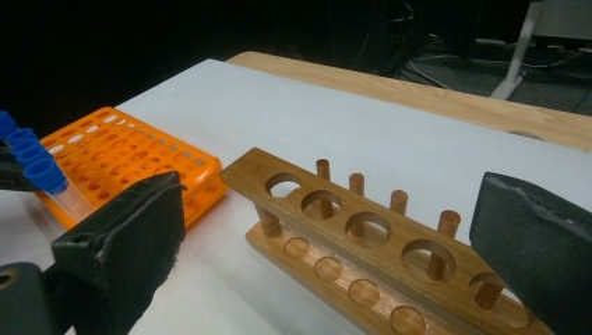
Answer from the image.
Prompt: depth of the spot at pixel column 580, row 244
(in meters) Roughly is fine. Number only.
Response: 0.06

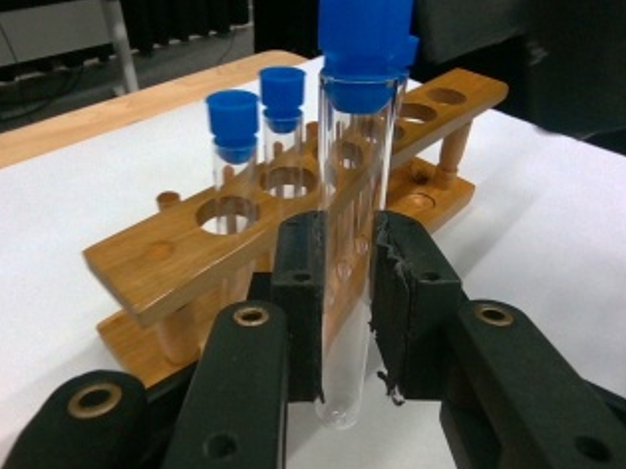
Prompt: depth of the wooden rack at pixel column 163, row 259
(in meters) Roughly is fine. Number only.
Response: 0.13

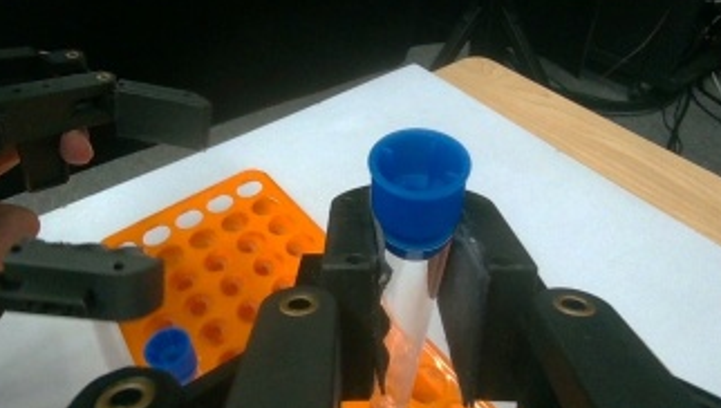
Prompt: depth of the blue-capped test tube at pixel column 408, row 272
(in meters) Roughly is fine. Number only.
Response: 0.09

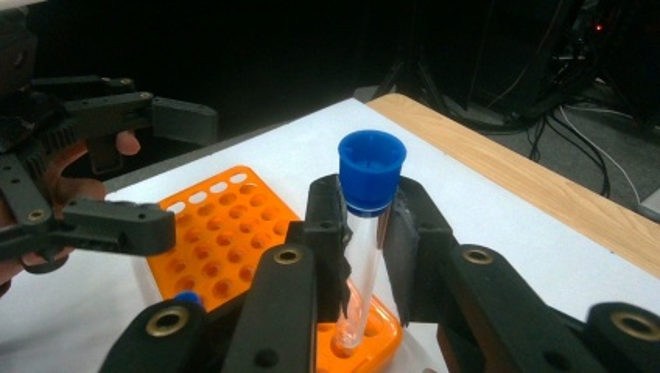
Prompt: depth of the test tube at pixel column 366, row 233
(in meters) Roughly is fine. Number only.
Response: 0.09

